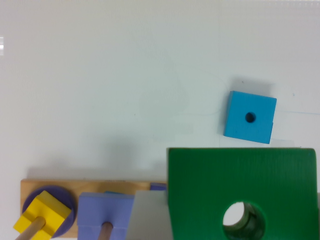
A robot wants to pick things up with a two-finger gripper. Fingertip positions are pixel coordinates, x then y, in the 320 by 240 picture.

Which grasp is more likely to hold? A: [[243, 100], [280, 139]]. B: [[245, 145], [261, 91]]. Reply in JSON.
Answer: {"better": "B", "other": "finger_hits_object"}

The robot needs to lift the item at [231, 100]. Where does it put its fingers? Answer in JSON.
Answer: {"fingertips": [[219, 112], [275, 122]]}

